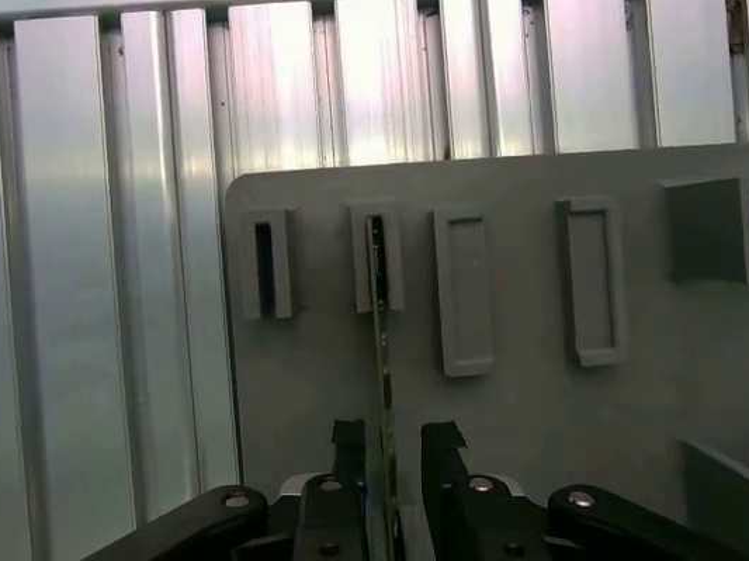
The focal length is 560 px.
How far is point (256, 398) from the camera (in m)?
0.20
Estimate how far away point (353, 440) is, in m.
0.14
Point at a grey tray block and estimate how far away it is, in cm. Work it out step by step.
Pixel: (737, 229)
Opposite edges: (737, 177), (743, 282)
Size in the image = √((743 - 737)² + (282 - 177)²) = 105 px
Actual size ≈ 3.2 cm
Distance from the camera = focal length · actual size / size in the image = 560 · 3.2 / 105 = 17.1 cm
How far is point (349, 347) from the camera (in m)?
0.20
